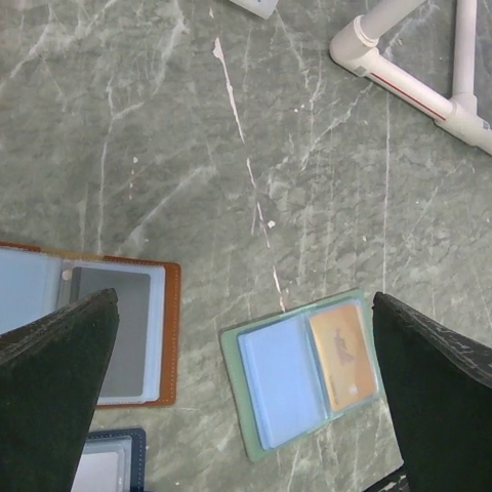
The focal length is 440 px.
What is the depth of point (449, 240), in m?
0.523
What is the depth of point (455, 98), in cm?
54.4
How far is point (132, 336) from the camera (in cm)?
30.8
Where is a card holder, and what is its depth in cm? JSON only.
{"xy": [302, 373], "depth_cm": 37.5}
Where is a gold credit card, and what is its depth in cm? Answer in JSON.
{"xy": [336, 325], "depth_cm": 40.4}
